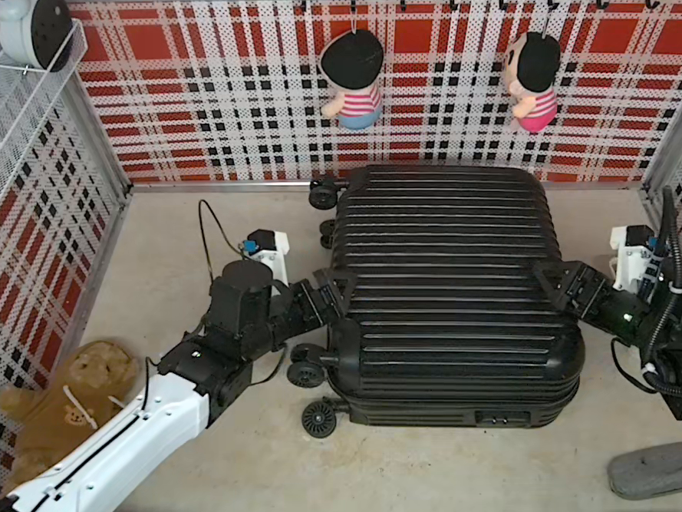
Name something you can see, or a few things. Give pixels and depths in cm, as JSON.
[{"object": "doll with blue shorts", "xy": [351, 60], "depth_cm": 94.1}, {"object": "doll with pink skirt", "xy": [533, 59], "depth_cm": 97.5}]
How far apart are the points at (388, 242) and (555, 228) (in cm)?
28.4
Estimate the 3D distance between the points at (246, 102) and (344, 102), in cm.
24.1
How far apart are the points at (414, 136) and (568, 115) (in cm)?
31.9
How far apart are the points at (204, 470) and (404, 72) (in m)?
0.780
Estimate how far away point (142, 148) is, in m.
1.208
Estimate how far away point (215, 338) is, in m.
0.627
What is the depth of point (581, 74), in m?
1.082
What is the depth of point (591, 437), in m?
0.885
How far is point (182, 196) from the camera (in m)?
1.284
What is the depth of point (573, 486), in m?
0.846
